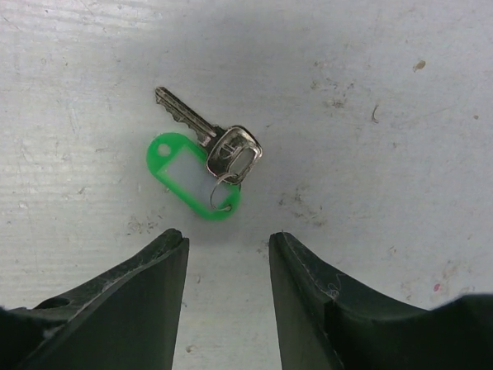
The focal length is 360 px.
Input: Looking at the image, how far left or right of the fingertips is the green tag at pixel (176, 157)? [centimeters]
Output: 2 cm left.
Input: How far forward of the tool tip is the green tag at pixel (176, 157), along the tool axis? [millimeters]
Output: 31 mm.
